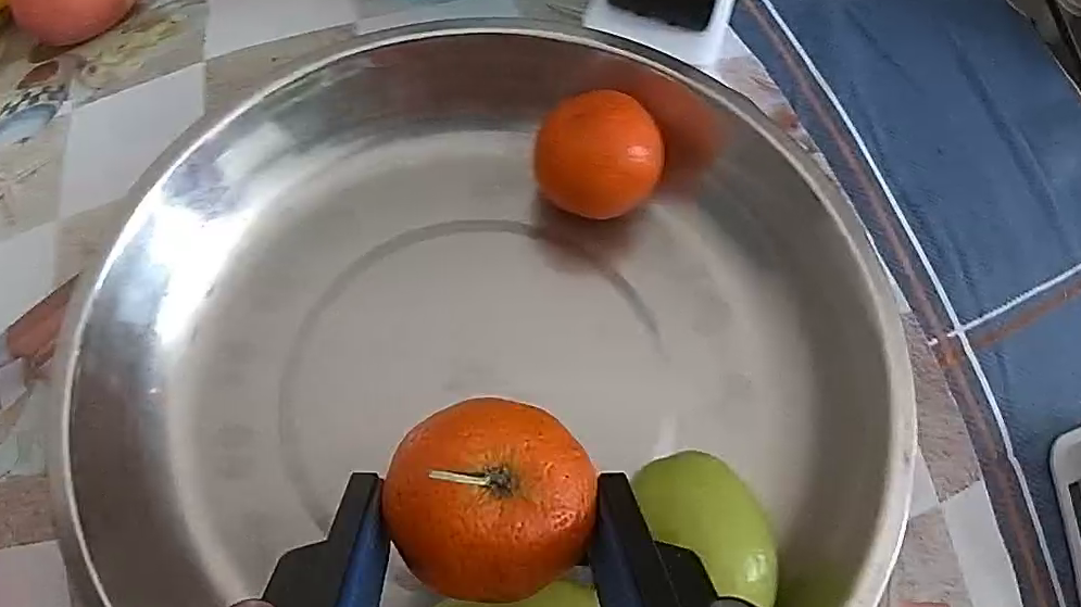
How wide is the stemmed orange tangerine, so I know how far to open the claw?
35 millimetres

